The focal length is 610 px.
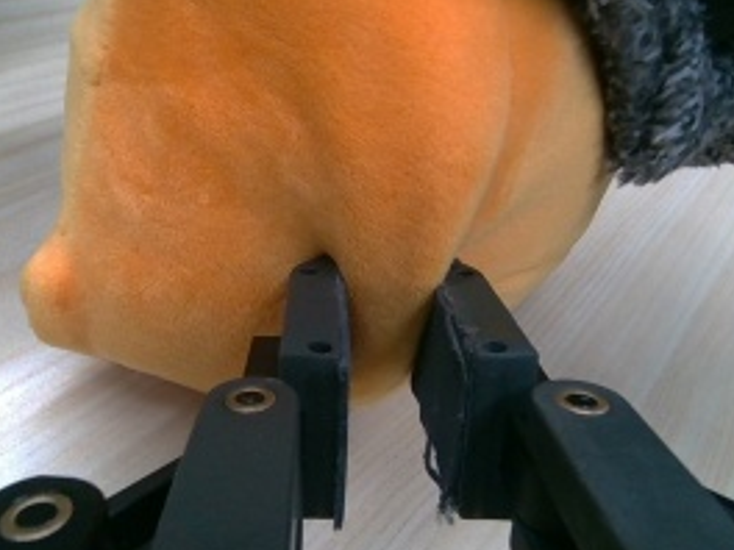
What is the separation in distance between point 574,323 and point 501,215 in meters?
0.125

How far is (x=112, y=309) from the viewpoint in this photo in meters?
0.098

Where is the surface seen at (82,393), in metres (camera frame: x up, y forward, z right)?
(-0.028, 0.138, -0.067)

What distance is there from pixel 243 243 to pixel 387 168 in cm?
2.6

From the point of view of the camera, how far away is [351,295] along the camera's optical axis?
0.312ft

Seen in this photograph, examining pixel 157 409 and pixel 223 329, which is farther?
pixel 157 409

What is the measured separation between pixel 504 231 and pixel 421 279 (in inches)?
1.07

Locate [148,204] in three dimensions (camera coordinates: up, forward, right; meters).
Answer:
(0.011, 0.091, -0.034)

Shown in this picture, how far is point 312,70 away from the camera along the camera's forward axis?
92 mm

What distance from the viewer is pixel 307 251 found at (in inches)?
3.74

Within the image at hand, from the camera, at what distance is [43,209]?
16.6cm

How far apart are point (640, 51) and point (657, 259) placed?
17.4cm

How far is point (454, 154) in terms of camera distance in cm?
9.1

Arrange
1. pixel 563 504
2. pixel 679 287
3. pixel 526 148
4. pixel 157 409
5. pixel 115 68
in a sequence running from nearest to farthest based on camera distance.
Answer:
pixel 563 504 → pixel 115 68 → pixel 526 148 → pixel 157 409 → pixel 679 287

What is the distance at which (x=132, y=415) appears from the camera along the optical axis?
0.455ft

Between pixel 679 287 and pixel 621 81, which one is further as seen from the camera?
pixel 679 287

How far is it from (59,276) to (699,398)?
20.5cm

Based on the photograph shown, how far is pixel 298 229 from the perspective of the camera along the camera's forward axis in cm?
9.3

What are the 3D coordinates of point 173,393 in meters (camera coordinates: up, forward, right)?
(-0.029, 0.146, -0.048)

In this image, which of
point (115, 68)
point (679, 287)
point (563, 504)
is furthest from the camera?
point (679, 287)

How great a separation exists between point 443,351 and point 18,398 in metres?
0.103

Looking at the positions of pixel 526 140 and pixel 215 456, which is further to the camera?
pixel 526 140

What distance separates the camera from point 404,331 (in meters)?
0.097
